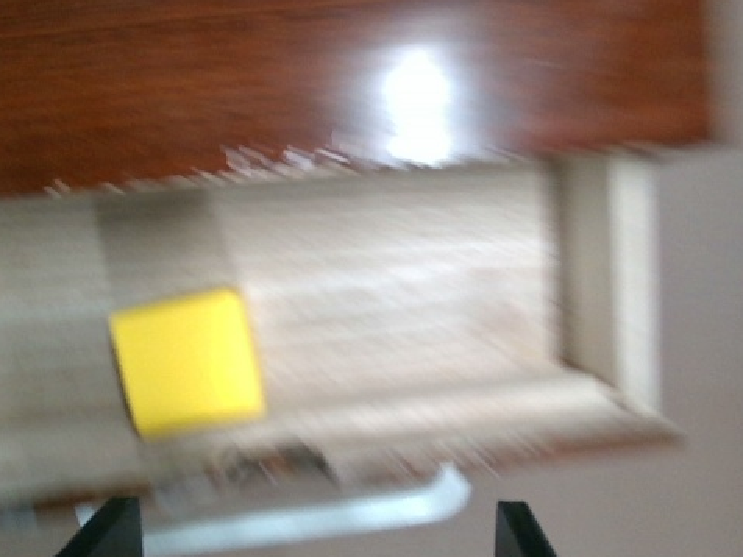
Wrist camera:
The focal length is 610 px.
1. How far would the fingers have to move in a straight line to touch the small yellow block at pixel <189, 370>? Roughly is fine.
About 12 cm.
